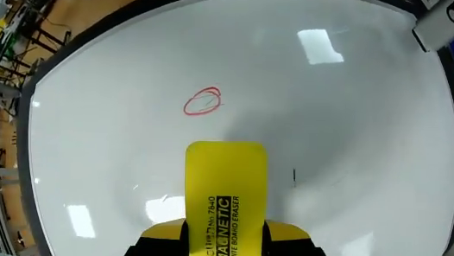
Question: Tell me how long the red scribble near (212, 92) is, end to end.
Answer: about 1.6 inches

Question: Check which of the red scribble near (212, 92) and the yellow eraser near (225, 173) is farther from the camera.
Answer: the red scribble

